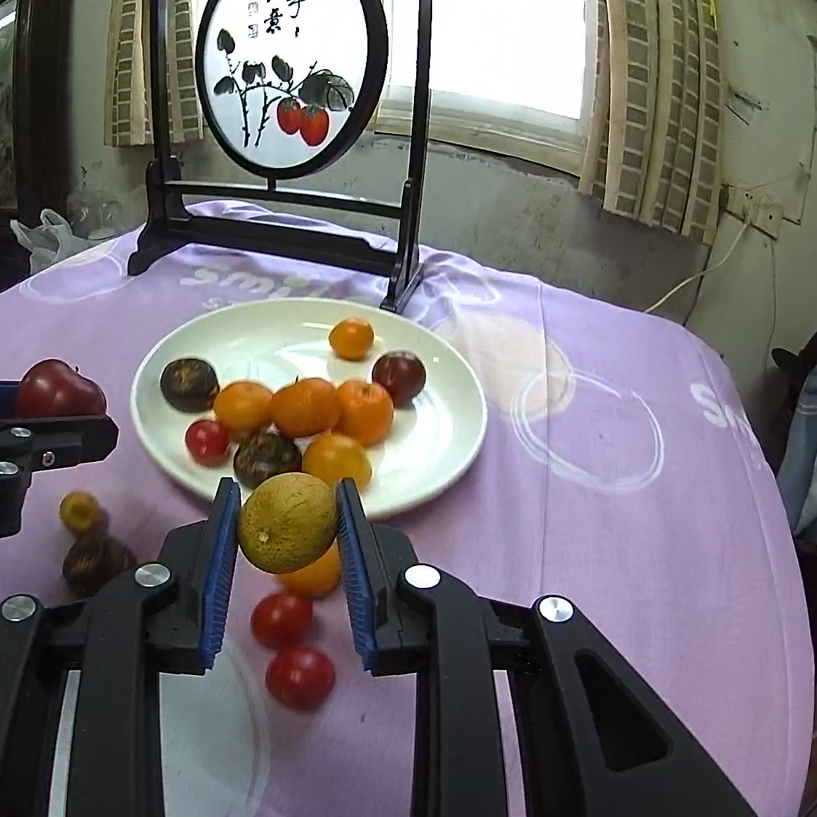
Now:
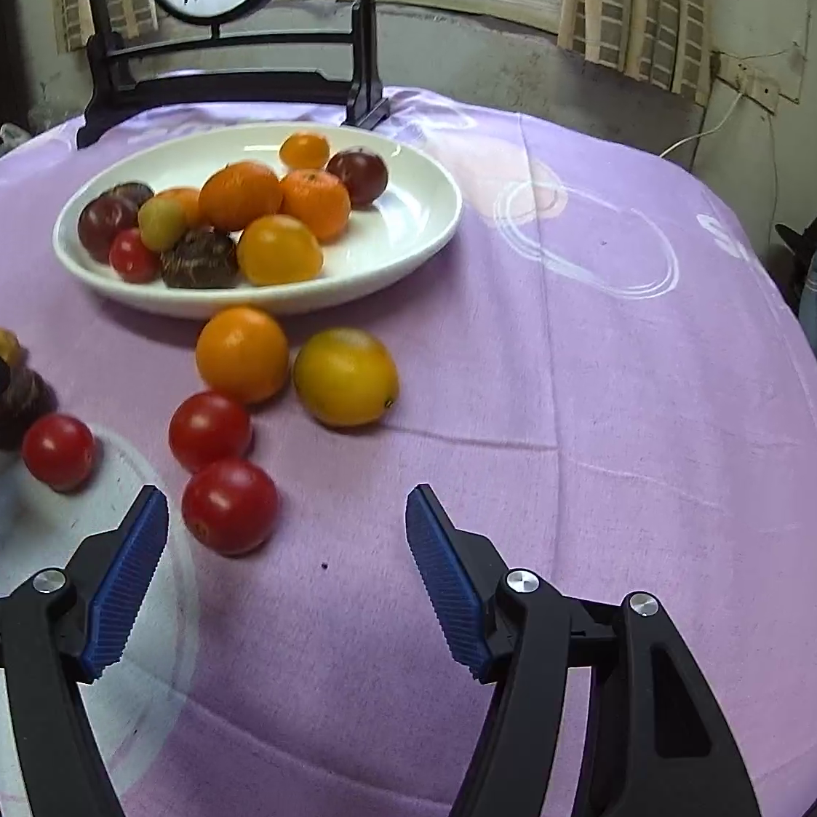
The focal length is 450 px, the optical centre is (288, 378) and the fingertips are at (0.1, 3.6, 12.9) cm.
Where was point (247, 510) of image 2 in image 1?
[312, 681]
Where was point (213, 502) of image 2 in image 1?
[292, 678]
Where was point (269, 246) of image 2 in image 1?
[331, 463]
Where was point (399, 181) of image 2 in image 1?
[435, 384]
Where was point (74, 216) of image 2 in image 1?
[146, 382]
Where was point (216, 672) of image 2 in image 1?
[283, 786]
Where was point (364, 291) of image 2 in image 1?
[404, 508]
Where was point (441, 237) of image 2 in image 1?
[470, 458]
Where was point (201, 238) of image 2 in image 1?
[271, 442]
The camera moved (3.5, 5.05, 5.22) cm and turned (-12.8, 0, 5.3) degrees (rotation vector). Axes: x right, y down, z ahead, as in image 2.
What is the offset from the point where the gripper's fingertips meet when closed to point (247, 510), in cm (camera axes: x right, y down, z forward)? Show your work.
Match in image 1: (312, 681)
Lens distortion: too large to triangulate
Depth by eye ≈ 12.9 cm
Right of the camera = (x - centre x) * depth / focal length = (247 - 288) * 12.9 / 450 = -1.2 cm
Down from the camera = (y - centre y) * depth / focal length = (510 - 378) * 12.9 / 450 = 3.8 cm
Offset = (right, down, depth) - fingertips = (-1.2, 3.8, 12.9) - (0.1, 3.6, 12.9) = (-1.3, 0.2, 0.0) cm
If I closed now, would that point be between the fingertips? yes
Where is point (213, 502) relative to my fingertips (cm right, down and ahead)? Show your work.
Match in image 1: (292, 678)
Lens distortion: too large to triangulate
Depth by eye ≈ 13.0 cm
Right of the camera = (x - centre x) * depth / focal length = (213 - 288) * 13.0 / 450 = -2.2 cm
Down from the camera = (y - centre y) * depth / focal length = (502 - 378) * 13.0 / 450 = 3.6 cm
Offset = (right, down, depth) - fingertips = (-2.2, 3.6, 13.0) - (0.1, 3.6, 12.9) = (-2.3, 0.0, 0.1) cm
If I closed now, would that point be between the fingertips? maybe
